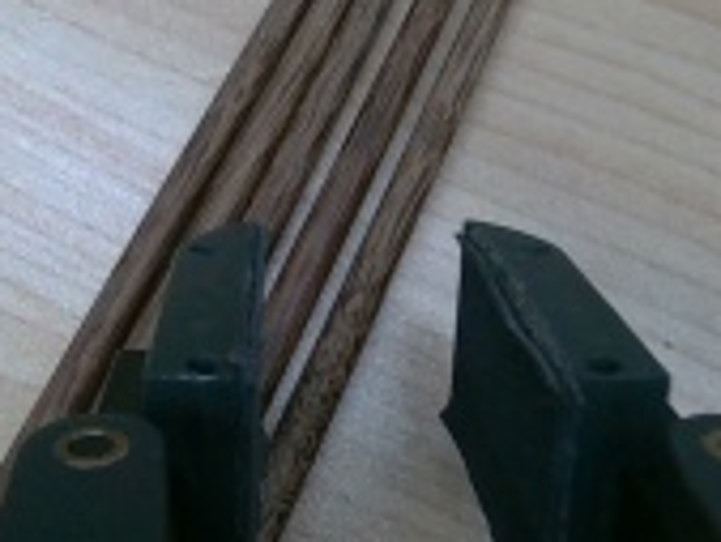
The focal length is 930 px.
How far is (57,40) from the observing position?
0.451ft

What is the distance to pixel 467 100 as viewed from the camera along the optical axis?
138 millimetres

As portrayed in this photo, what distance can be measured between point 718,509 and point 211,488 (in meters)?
0.037

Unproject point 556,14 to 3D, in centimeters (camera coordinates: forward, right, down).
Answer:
(14.4, 3.0, -3.9)

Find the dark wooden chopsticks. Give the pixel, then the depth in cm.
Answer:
(381, 91), 13.4 cm

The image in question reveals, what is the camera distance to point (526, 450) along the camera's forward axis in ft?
0.266

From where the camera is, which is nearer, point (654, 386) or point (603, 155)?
point (654, 386)

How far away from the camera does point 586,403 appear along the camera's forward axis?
7.3 cm

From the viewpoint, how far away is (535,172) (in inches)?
5.34

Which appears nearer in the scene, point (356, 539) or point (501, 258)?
point (501, 258)

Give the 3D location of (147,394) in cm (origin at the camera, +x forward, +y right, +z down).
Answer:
(7.2, -1.7, 1.0)

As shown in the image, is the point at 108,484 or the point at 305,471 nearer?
the point at 108,484

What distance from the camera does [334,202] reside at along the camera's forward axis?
128mm

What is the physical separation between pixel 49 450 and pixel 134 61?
3.29 inches

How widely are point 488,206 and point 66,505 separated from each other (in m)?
0.085

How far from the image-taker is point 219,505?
2.92 inches

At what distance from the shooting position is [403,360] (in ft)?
0.414

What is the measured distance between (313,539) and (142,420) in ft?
0.176
